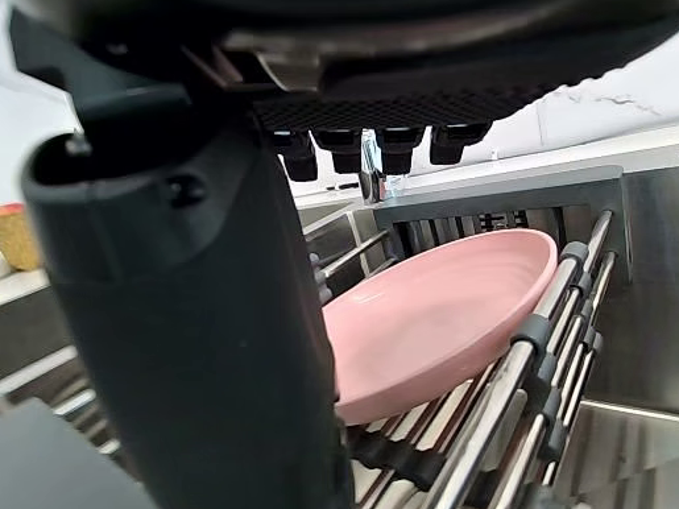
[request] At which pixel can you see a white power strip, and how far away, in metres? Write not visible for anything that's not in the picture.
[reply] not visible
